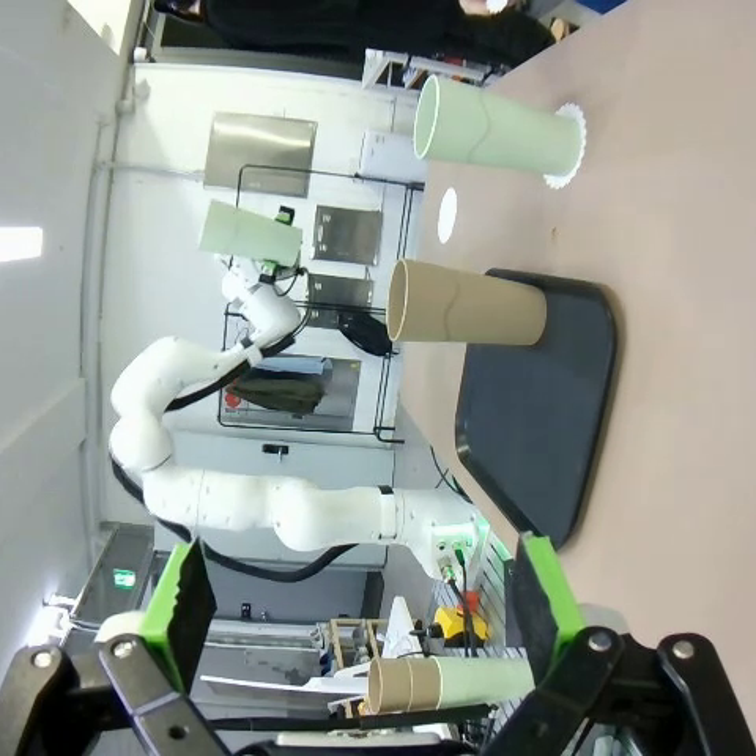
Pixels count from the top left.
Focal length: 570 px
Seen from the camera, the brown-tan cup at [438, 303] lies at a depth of 54.6 centimeters.
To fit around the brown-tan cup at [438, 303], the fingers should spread 7.1 centimeters.
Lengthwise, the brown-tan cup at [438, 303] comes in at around 16.9 centimeters.
